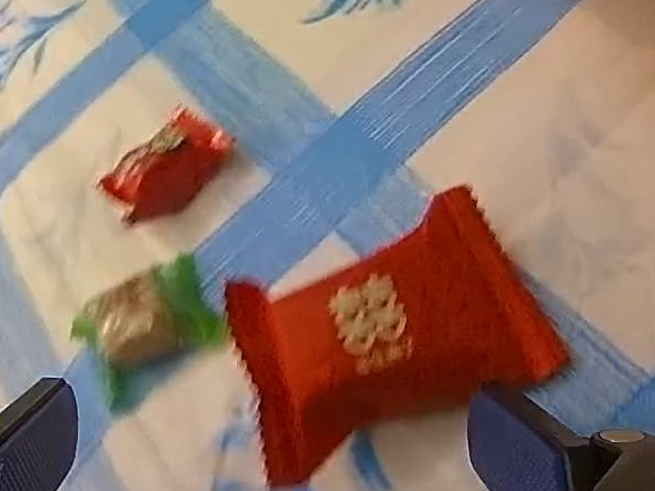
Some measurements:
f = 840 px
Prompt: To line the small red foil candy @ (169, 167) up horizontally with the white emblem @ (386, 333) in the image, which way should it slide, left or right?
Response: right

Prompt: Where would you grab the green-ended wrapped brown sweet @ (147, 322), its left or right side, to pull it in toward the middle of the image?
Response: right

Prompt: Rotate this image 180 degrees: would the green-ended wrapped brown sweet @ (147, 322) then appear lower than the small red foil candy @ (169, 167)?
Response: no

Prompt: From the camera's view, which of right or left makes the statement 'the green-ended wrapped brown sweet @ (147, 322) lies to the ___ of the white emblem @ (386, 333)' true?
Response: left

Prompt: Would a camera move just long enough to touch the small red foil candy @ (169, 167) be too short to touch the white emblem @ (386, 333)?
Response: no

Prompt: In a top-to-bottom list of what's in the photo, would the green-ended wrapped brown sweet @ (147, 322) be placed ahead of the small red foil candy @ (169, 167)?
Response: no

